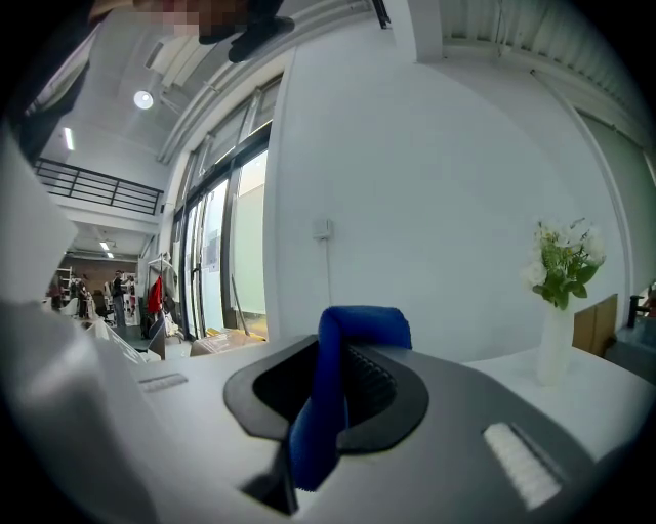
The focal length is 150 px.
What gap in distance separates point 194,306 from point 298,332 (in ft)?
6.80

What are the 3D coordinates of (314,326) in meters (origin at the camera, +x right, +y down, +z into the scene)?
(-0.076, 0.309, 0.678)

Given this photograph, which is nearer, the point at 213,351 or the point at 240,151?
the point at 213,351

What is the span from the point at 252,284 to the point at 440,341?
4.558ft

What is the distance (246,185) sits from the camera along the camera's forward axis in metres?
1.49

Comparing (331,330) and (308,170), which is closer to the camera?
(331,330)

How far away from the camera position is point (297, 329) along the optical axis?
713 millimetres

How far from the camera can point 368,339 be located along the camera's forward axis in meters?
0.09

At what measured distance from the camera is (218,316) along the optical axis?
1.50m

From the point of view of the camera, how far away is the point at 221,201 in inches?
64.77

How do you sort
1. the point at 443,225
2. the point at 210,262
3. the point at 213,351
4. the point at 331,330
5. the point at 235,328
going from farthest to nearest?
the point at 210,262 → the point at 235,328 → the point at 213,351 → the point at 443,225 → the point at 331,330

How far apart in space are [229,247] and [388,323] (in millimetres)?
1755

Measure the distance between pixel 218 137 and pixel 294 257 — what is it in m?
3.79

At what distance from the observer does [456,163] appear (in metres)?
0.46

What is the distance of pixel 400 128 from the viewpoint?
55.4 cm

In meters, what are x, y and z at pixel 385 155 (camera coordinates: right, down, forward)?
(0.240, -0.457, 0.581)

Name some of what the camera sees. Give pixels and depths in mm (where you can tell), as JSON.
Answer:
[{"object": "pale vase", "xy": [554, 348]}, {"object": "blue cloth", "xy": [359, 331], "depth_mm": 90}]

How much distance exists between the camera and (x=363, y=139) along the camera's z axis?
628mm
